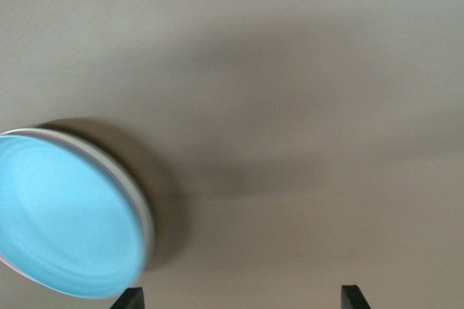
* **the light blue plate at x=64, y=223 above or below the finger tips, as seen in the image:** above
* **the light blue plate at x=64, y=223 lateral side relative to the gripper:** left
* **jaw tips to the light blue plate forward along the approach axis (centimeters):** 19.9
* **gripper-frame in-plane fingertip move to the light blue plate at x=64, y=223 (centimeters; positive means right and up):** -20.9, -2.3
